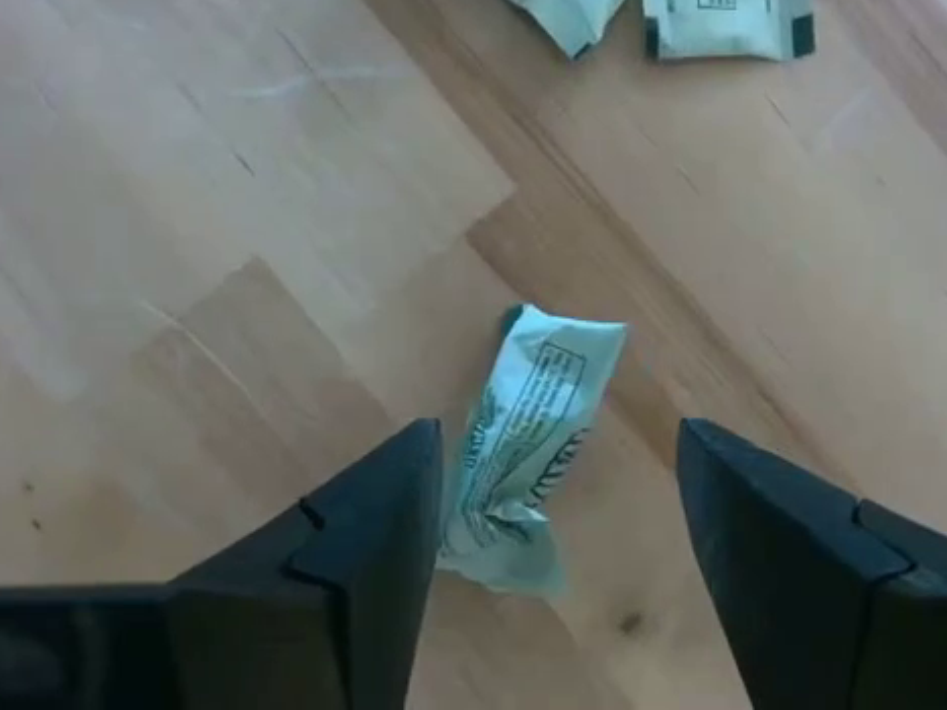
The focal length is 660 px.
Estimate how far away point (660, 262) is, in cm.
12.0
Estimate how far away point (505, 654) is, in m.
0.12
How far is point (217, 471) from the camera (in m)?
0.11
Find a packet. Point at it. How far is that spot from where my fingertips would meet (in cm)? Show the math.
Where the fingertips would meet: at (577, 457), depth ≈ 10.9 cm
Packet: at (554, 364), depth ≈ 10.7 cm
Forward = object depth − fingertip depth = 10.7 − 10.9 = -0.2 cm
Right of the fingertips ≈ -0.4 cm
Down from the fingertips ≈ -1.5 cm
Distance = √(forward² + right² + down²) = √((-0.2)² + (-0.4)² + (-1.5)²) = 1.6 cm
